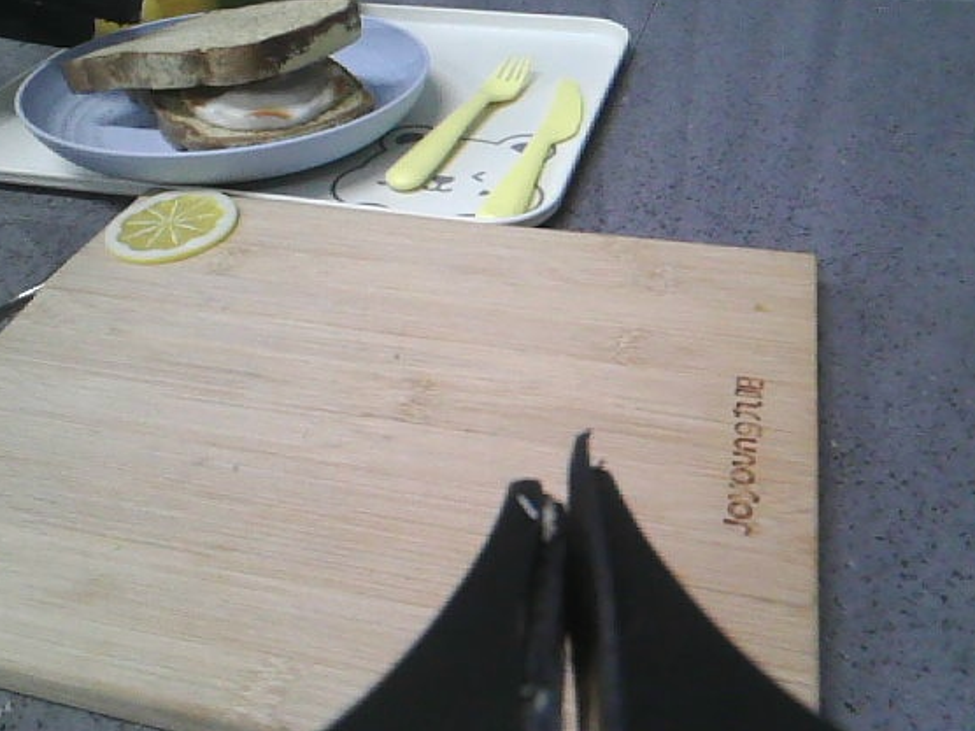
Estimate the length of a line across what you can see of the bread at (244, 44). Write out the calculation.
Physical span ≈ 16.2 cm
Opposite edges: (64, 72), (360, 27)
Span in the image = √((360 − 64)² + (72 − 27)²) = 299 px
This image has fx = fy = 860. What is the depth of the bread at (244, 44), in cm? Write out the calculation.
Distance = focal length × physical span / span in the image = 860 × 16.2 / 299 = 46.6 cm
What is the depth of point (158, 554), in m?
0.27
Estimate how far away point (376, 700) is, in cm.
6.8
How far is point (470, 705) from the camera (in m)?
0.07
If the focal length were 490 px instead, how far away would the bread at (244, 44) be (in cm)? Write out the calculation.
Distance = focal length × physical span / span in the image = 490 × 16.2 / 299 = 26.5 cm
